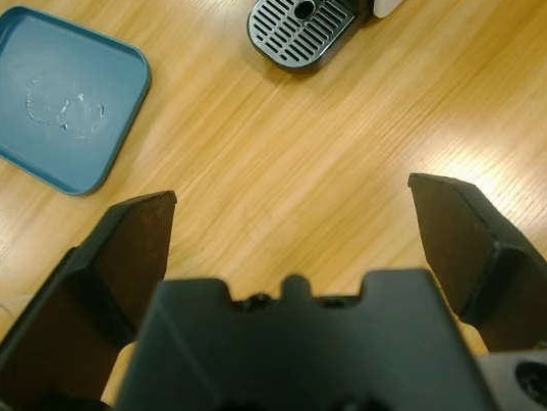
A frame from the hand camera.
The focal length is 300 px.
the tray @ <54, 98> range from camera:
35.7 cm
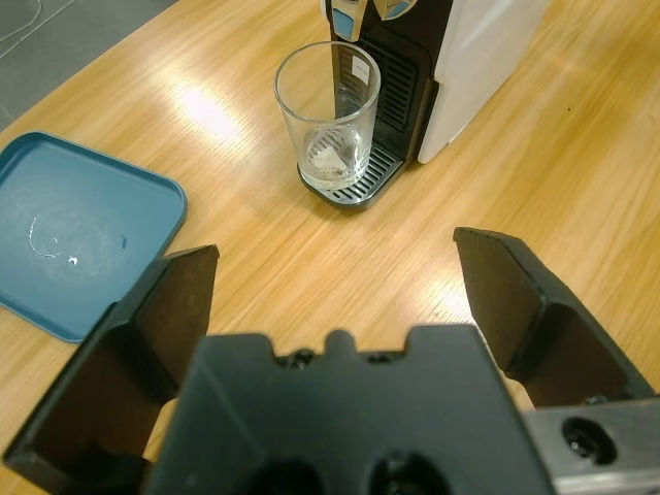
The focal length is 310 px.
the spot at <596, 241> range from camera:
27.6 cm
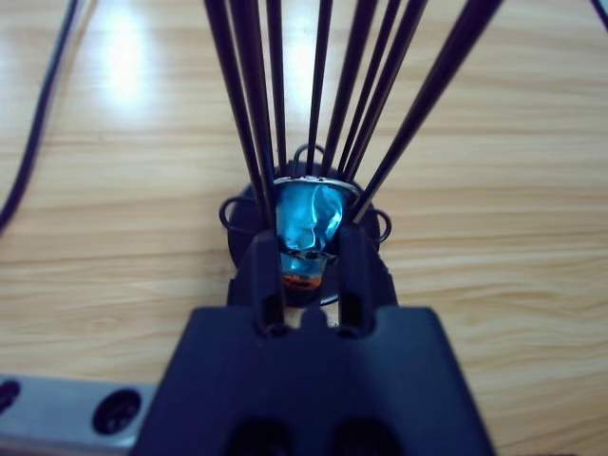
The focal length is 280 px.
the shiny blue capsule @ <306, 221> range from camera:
10.3 cm
